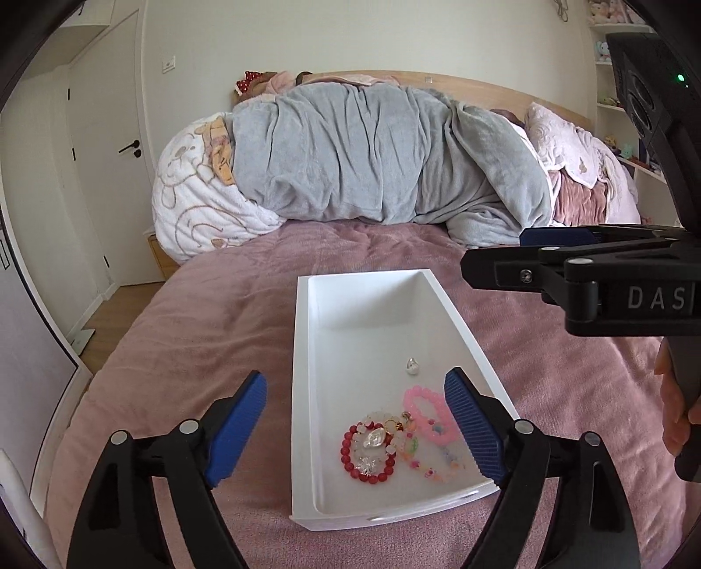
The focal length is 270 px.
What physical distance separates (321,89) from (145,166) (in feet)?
4.12

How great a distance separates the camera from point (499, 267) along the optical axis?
0.10 metres

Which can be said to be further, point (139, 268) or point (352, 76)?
point (139, 268)

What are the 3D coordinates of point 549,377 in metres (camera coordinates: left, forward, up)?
(-0.260, 0.278, -0.101)

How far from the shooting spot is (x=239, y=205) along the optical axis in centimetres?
55.5

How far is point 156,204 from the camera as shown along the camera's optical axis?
52.5 cm

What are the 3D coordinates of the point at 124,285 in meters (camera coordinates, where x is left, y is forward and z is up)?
(1.872, 1.606, 0.140)

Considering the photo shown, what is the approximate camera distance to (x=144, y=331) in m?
0.35

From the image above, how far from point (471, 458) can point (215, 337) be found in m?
0.38

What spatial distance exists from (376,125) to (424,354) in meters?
0.56

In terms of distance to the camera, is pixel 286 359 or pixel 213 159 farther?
pixel 213 159

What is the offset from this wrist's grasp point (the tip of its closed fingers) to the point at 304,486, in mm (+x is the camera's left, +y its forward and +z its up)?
(32, 13, -86)

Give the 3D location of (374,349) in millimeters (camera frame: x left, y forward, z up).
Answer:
(-30, 379, -67)

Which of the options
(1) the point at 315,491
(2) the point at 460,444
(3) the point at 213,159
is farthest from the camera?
(3) the point at 213,159

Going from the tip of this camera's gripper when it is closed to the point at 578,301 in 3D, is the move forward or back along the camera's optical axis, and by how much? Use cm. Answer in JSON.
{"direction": "back", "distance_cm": 7.7}

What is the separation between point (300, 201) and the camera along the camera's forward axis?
0.62 meters

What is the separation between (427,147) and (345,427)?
25.60 inches

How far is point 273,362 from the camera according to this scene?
13.43 inches

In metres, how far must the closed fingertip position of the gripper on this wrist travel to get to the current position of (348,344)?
0.26

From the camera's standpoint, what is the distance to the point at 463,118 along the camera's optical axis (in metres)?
0.52

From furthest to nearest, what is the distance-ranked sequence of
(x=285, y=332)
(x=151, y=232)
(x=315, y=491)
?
(x=151, y=232) → (x=285, y=332) → (x=315, y=491)

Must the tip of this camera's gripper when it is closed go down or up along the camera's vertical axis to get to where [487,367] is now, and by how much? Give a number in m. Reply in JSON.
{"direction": "down", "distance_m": 0.026}

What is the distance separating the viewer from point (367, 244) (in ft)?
2.04

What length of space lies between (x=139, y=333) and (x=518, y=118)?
158.8 centimetres

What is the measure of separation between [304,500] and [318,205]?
2.035 feet

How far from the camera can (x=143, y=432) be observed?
0.745 ft

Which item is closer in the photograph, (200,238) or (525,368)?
(525,368)
